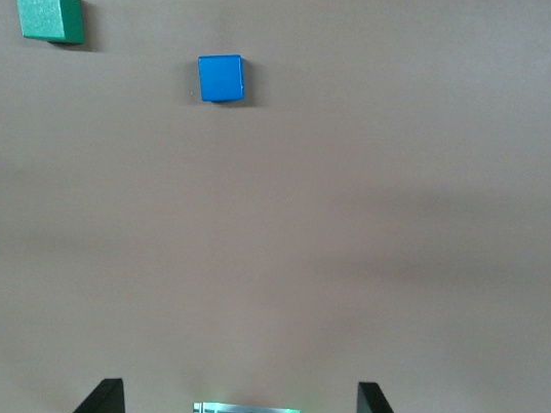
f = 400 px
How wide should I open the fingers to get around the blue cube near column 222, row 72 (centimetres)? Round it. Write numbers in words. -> Five centimetres.
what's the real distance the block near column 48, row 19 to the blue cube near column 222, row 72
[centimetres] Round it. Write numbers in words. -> Twenty centimetres.
